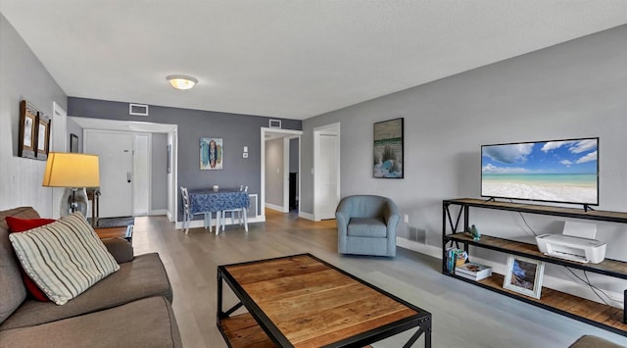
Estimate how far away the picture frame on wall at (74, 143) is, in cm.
541.8
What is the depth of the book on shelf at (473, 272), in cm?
306.8
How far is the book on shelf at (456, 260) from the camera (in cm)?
319.1
